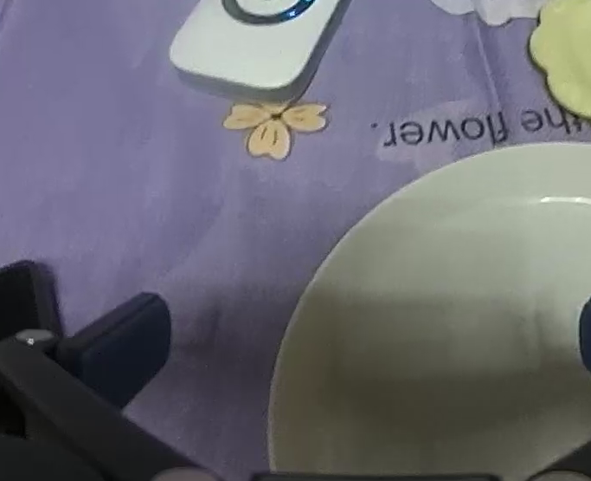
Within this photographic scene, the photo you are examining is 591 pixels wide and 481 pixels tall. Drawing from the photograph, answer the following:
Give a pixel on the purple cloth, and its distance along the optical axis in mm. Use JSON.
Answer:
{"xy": [124, 143], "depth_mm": 258}

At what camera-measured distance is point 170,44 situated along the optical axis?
0.28 metres

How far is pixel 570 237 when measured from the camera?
206 millimetres

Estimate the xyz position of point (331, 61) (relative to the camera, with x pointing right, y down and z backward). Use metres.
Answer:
(0.015, -0.076, -0.266)

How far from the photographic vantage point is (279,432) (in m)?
0.18

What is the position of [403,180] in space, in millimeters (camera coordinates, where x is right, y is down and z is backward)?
(40, -22, -234)

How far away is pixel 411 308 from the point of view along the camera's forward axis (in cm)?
20.0

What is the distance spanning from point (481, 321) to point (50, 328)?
148 mm

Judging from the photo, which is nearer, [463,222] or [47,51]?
[463,222]

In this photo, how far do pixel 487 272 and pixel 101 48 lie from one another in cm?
20.2

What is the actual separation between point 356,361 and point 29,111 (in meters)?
0.19

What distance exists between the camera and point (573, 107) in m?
0.23

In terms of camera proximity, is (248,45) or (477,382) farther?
(248,45)

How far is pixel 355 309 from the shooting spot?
0.20 m

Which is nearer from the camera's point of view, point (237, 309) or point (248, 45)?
point (237, 309)

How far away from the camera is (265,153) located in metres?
0.24

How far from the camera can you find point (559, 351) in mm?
191

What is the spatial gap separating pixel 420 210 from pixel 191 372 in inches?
3.70
